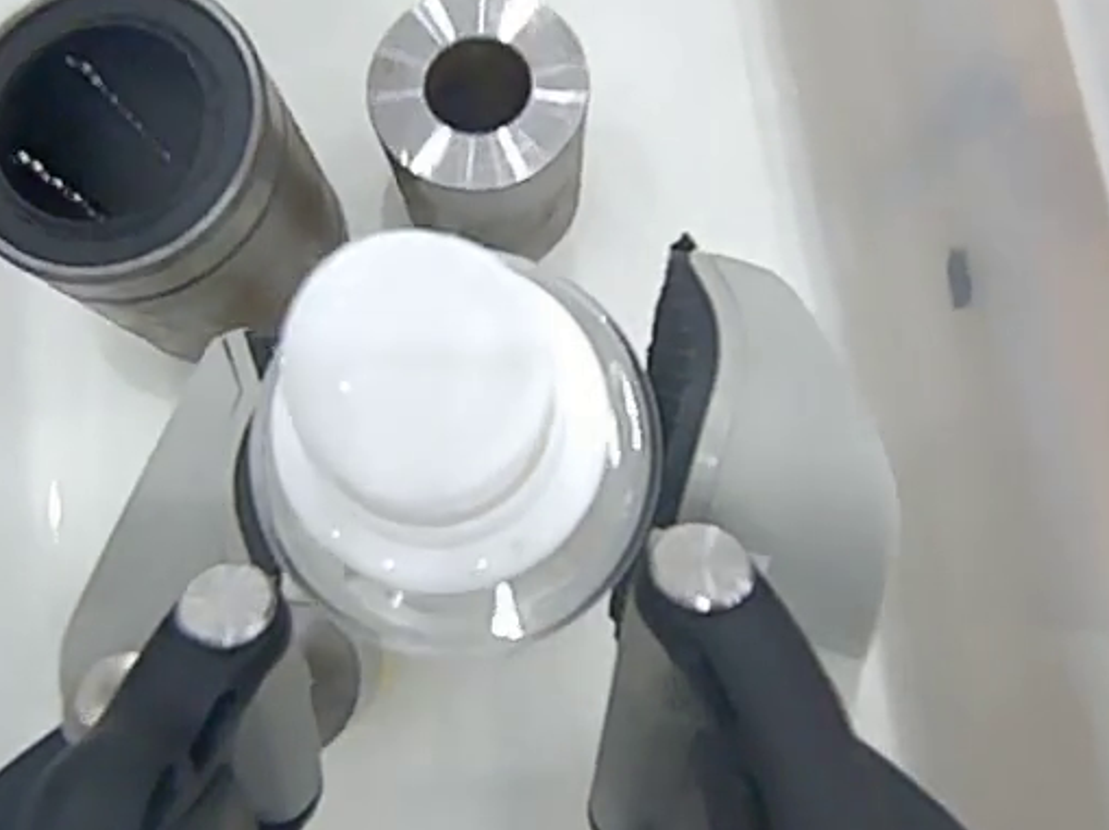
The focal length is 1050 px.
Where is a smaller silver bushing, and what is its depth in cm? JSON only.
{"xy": [478, 107], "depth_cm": 18.7}
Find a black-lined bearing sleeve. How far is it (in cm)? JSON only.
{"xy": [133, 166], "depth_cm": 20.2}
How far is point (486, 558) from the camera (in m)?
0.096
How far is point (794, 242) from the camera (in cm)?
22.1
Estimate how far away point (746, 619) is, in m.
0.086
